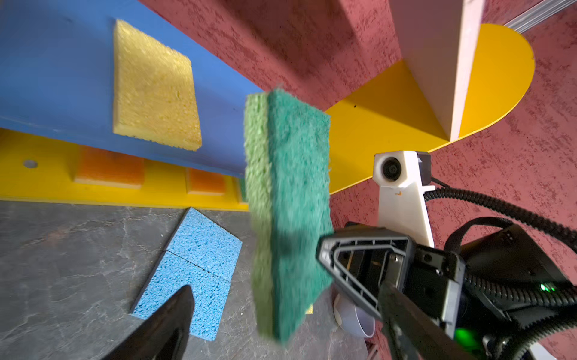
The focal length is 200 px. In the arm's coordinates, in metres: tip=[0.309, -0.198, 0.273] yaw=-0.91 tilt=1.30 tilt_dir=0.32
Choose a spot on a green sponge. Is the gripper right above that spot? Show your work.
Green sponge: at (293, 202)
Going straight down, the gripper lands at: (275, 297)
Error right in the picture: about -0.009 m, after correcting for the viewing angle (in raw pixels, the point is right of the landing spot)
Error up in the picture: about 0.037 m
Picture right, in the arm's axes = (cos(yaw), sin(yaw)) = (cos(-0.91), sin(-0.91)) = (0.614, -0.790)
Picture up, in the arm's axes = (-sin(yaw), cos(yaw)) = (0.790, 0.614)
Move = error right * picture right + error up * picture up = -0.009 * (0.614, -0.790) + 0.037 * (0.790, 0.614) = (0.024, 0.030) m
New position = tip + move = (0.309, -0.198) + (0.024, 0.030) = (0.333, -0.168) m
Length of the move = sqrt(0.024^2 + 0.030^2) = 0.038 m
Lined up (within 0.02 m)? 0.038 >= 0.02, so no
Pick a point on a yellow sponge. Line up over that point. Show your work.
Yellow sponge: at (154, 87)
Going straight down, the gripper lands at: (275, 297)
Error right in the picture: about -0.083 m
Error up in the picture: about 0.180 m
Picture right, in the arm's axes = (cos(yaw), sin(yaw)) = (cos(-0.91), sin(-0.91)) = (0.614, -0.790)
Picture up, in the arm's axes = (-sin(yaw), cos(yaw)) = (0.790, 0.614)
Move = error right * picture right + error up * picture up = -0.083 * (0.614, -0.790) + 0.180 * (0.790, 0.614) = (0.091, 0.176) m
New position = tip + move = (0.309, -0.198) + (0.091, 0.176) = (0.400, -0.022) m
Length of the move = sqrt(0.091^2 + 0.176^2) = 0.198 m
Lined up already (within 0.02 m)? 0.198 >= 0.02, so no
